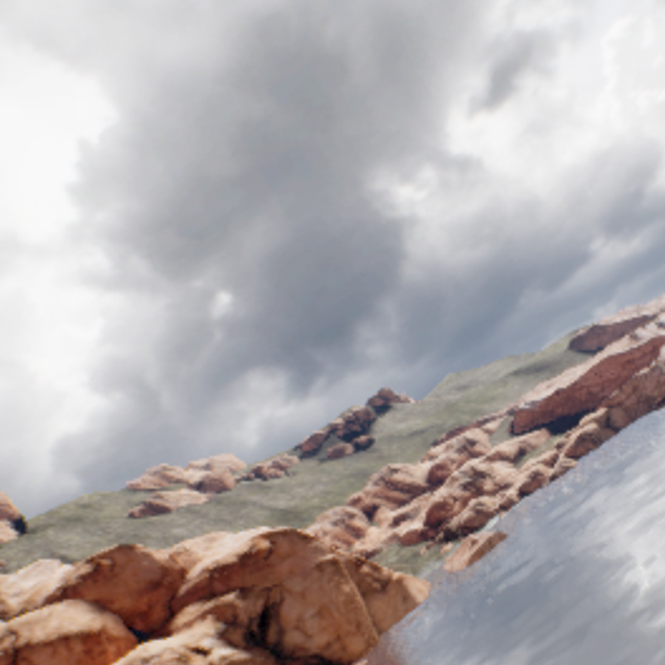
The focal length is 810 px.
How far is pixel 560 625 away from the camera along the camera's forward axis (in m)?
63.4

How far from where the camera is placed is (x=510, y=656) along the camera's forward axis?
64193 mm

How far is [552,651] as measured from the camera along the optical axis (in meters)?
59.2

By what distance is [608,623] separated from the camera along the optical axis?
188ft
